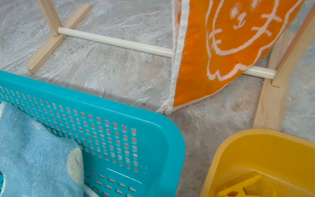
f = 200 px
**I want to know how far the soft blue towel near 30,195 is from the smooth yellow tub near 298,140.**
About 27.8 centimeters

**Give the depth of the soft blue towel near 30,195 relative to the camera.**
About 18.9 centimeters

**How far does the perforated teal basket near 156,128 lie from the point of view of this shot?**
About 19.5 centimeters

**Compare the depth of the surface at 114,56 and the smooth yellow tub near 298,140. Which is farther?**
The surface at 114,56

**From the camera, how far is the surface at 139,116?**
About 20.1 centimeters

**Give me the direct distance from the perforated teal basket near 156,128 to the surface at 277,157.**
About 14.3 centimeters

